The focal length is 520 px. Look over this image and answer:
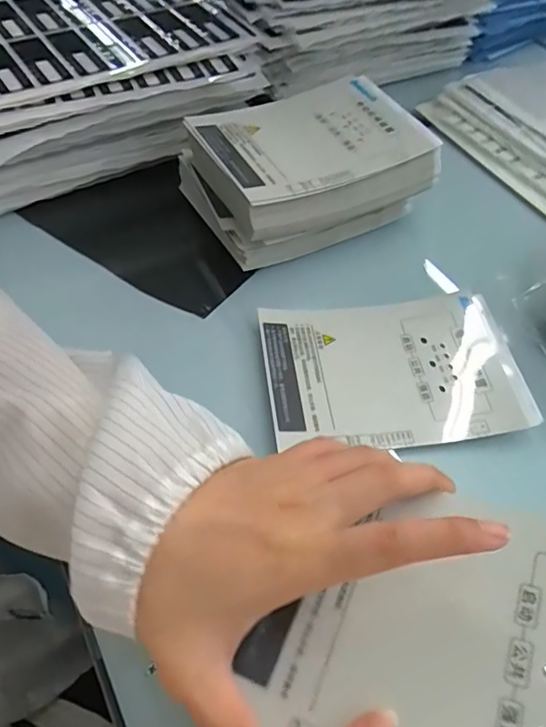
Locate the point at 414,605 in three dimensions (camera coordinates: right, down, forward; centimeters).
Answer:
(6.4, 11.0, 23.0)

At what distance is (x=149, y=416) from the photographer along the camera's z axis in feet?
0.79

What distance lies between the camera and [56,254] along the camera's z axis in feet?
1.53

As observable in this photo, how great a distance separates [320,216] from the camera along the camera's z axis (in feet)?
1.41

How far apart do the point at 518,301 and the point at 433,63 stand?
0.39 meters

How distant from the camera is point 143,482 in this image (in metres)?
0.22

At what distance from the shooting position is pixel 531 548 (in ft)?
0.76

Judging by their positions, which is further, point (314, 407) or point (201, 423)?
point (314, 407)

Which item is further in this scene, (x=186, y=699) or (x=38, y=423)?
(x=38, y=423)

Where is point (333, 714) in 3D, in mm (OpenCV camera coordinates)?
(25, 145, 210)

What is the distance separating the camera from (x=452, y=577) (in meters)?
0.23

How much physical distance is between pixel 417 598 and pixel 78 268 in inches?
14.94

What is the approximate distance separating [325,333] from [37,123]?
0.943ft

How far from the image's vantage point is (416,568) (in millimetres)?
238

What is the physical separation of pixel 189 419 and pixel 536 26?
2.519ft

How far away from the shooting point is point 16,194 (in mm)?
481

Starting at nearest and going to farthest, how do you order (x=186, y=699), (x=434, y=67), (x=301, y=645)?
(x=186, y=699) < (x=301, y=645) < (x=434, y=67)

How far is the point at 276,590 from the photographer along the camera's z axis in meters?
0.21

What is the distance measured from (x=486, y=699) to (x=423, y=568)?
0.06 m

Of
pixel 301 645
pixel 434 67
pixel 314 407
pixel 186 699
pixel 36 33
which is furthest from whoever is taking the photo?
pixel 434 67

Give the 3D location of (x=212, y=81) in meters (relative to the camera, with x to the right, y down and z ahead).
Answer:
(-0.055, -0.255, 0.474)

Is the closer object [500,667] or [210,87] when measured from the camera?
[500,667]

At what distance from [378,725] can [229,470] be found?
4.66 inches
